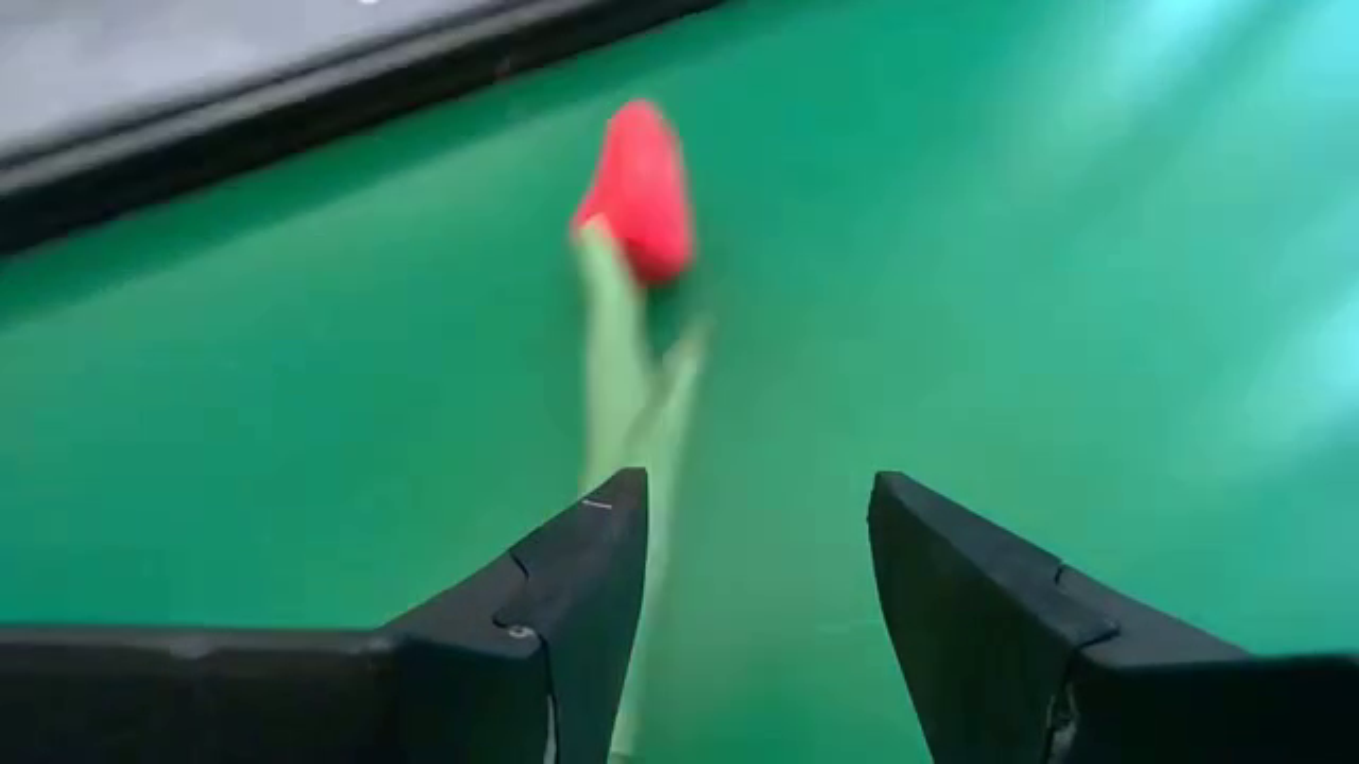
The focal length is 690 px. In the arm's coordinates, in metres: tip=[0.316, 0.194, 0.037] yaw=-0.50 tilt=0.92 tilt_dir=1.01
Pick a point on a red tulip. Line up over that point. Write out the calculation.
Red tulip: at (635, 192)
Where the gripper would land: (717, 594)
Offset right in the image ~ -0.021 m
Offset up in the image ~ 0.085 m
Image right, in the arm's axes = (cos(yaw), sin(yaw)) = (cos(-0.50), sin(-0.50)) = (0.878, -0.479)
Image up, in the arm's axes = (-sin(yaw), cos(yaw)) = (0.479, 0.878)
Move = offset right * image right + offset up * image up = -0.021 * (0.878, -0.479) + 0.085 * (0.479, 0.878) = (0.022, 0.085) m
Target = tip + move = (0.316, 0.194) + (0.022, 0.085) = (0.338, 0.279) m
Distance to move = sqrt(0.022**2 + 0.085**2) = 0.088 m
Lined up already (within 0.02 m)? 0.088 >= 0.02, so no
